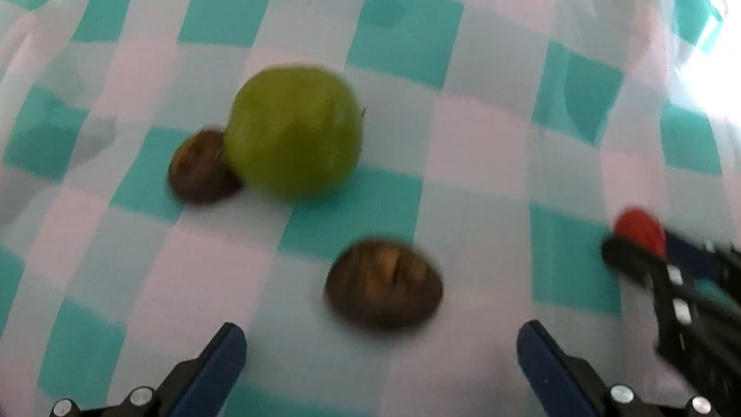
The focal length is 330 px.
1. Give me the width of the brown wrinkled fruit at x=384, y=290, please.
4 centimetres.
2. What's the spatial distance between the brown wrinkled fruit at x=384, y=290 and the green round fruit at x=293, y=128?
6 centimetres.
3. Estimate depth: the green round fruit at x=293, y=128.
11 centimetres.
